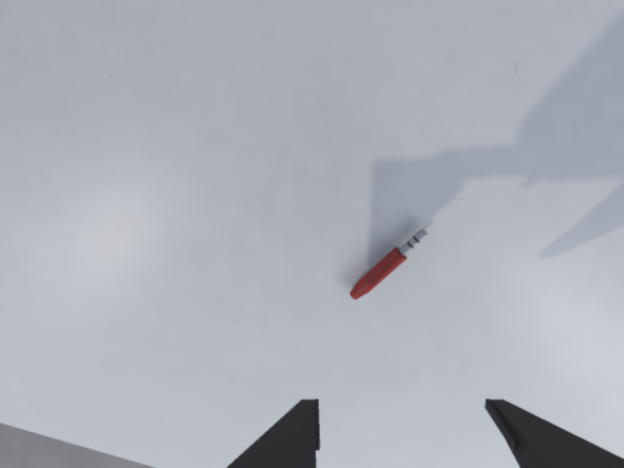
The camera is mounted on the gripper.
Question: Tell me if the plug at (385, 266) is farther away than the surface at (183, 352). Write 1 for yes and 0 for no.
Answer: 0

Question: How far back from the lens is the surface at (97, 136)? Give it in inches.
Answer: ~5.1 inches

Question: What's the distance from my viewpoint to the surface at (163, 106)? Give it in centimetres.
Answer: ~12.4 centimetres

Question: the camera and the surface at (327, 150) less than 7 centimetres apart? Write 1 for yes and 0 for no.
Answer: 0

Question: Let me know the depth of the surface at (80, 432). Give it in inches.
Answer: ~9.3 inches

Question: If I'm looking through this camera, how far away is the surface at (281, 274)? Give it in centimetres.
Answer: ~16.9 centimetres

